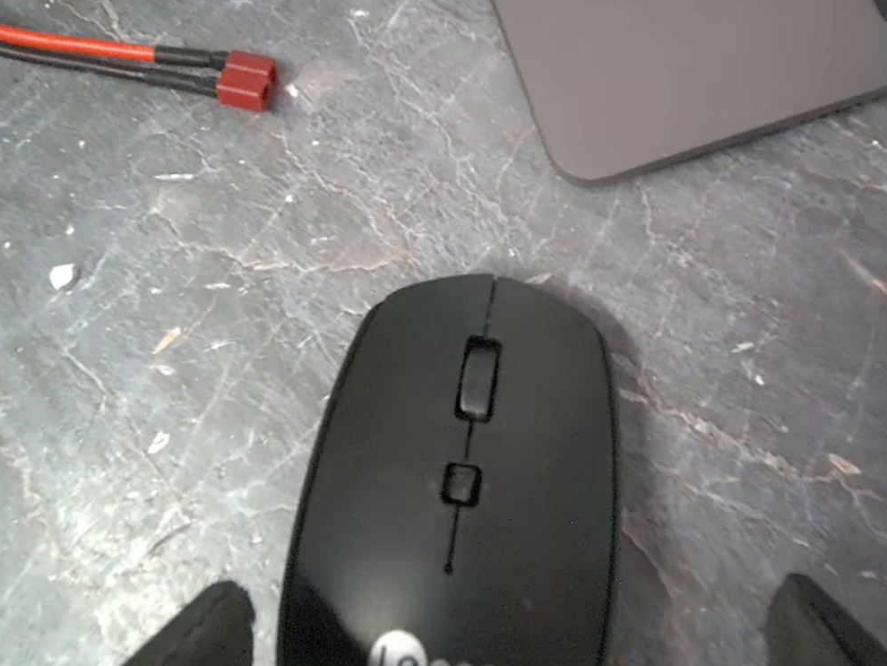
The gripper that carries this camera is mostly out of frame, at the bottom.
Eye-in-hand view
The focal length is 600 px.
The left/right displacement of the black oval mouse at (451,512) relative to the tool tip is 1.0 centimetres to the left.
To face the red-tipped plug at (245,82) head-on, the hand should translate 6.7 centimetres to the left and 6.3 centimetres up.
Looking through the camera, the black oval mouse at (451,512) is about 10.5 centimetres away.
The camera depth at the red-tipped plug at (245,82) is 15.1 centimetres.
